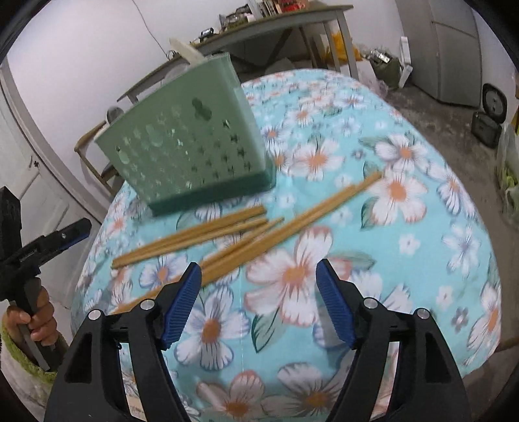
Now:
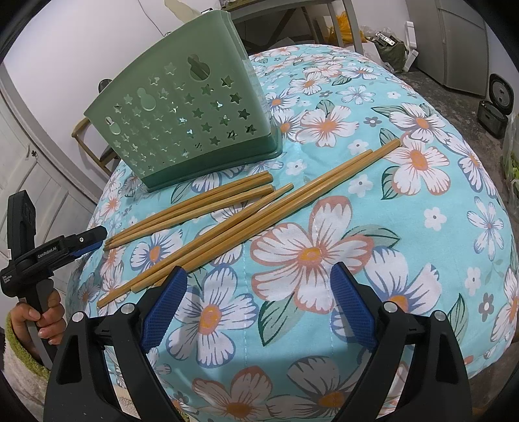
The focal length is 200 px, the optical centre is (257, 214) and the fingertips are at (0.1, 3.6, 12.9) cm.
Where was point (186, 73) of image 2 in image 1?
[191, 114]
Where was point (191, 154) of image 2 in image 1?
[194, 186]
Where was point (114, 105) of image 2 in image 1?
[124, 137]
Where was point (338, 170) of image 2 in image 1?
[324, 204]
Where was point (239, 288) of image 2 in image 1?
[234, 304]
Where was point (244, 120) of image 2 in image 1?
[242, 158]
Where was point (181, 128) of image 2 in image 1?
[186, 163]
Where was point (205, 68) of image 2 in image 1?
[208, 111]
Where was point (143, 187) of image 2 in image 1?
[148, 211]
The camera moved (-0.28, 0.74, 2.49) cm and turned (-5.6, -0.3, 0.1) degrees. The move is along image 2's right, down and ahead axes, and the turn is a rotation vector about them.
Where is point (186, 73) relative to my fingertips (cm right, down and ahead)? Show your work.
Match in image 1: (191, 114)
Lens distortion: too large to triangulate
Estimated depth ≈ 12.1 cm
Right of the camera ≈ -5.5 cm
Down from the camera ≈ -11.1 cm
From the fingertips = (right, down, depth) - fingertips = (-5.5, -11.1, 12.1) - (0.1, 3.6, 12.9) = (-5.6, -14.7, -0.8) cm
Is that point where the fingertips would close? no
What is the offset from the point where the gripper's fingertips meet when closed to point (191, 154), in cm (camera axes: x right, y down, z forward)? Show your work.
Match in image 1: (194, 186)
Lens distortion: too large to triangulate
Estimated depth ≈ 19.1 cm
Right of the camera ≈ -6.8 cm
Down from the camera ≈ -6.1 cm
From the fingertips = (right, down, depth) - fingertips = (-6.8, -6.1, 19.1) - (0.1, 3.6, 12.9) = (-6.9, -9.7, 6.2) cm
Is that point where the fingertips would close? no
